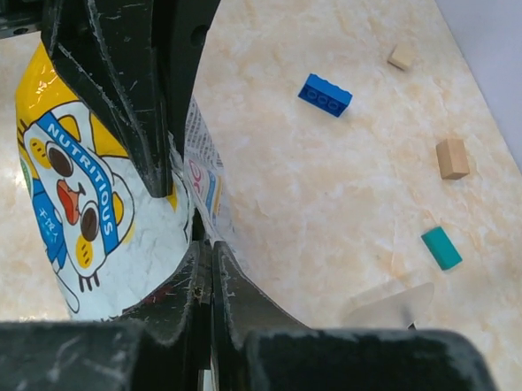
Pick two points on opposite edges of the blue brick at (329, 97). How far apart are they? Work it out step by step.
Physical size ~ 6.1 cm
Edges: (304, 84), (346, 106)
Apparent size = sqrt((346 - 304)**2 + (106 - 84)**2) = 47 px
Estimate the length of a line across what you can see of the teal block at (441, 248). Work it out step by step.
Physical size ~ 5.1 cm
Edges: (430, 230), (453, 266)
Apparent size = sqrt((453 - 430)**2 + (266 - 230)**2) = 43 px
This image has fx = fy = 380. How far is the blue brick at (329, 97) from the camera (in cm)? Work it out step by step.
Distance = focal length * physical size / apparent size = 380 * 6.1 / 47 = 49.3 cm
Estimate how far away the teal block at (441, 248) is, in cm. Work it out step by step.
Distance = focal length * physical size / apparent size = 380 * 5.1 / 43 = 45.1 cm
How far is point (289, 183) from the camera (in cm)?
48.6
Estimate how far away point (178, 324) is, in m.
0.073
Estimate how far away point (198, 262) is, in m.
0.120
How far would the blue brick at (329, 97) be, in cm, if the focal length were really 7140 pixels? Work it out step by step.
Distance = focal length * physical size / apparent size = 7140 * 6.1 / 47 = 926.7 cm
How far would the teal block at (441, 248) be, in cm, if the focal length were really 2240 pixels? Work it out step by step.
Distance = focal length * physical size / apparent size = 2240 * 5.1 / 43 = 265.7 cm
